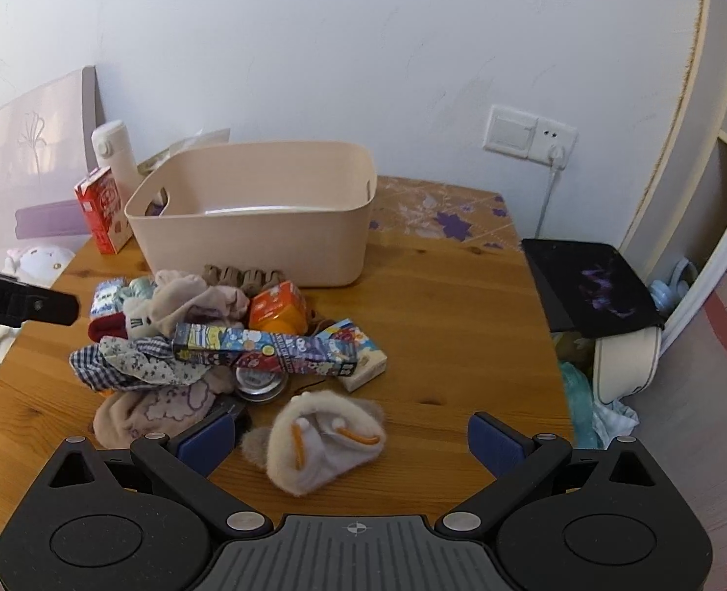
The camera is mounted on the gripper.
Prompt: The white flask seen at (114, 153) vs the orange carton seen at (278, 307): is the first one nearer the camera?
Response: no

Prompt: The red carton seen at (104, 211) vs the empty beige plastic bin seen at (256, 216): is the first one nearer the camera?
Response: no

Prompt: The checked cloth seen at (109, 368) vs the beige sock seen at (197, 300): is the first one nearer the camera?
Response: yes

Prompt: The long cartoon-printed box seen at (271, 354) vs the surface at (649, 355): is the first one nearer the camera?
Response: yes

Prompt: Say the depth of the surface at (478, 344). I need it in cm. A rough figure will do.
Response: 40cm

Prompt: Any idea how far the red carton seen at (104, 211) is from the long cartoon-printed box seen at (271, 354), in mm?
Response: 394mm

